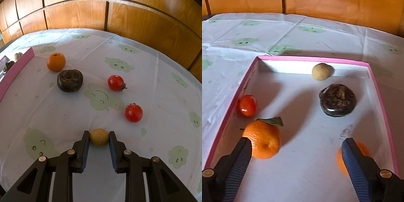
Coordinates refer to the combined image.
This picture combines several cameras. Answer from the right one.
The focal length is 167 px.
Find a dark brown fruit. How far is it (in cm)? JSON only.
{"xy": [338, 99], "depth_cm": 20.0}
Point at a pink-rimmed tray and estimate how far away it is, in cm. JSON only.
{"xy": [306, 141], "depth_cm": 18.9}
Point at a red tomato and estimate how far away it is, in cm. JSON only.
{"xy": [248, 105], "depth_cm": 20.0}
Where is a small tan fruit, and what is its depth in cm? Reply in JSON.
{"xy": [321, 70], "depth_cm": 24.7}
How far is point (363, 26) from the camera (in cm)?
44.4
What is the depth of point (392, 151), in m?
0.14
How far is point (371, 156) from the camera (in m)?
0.17
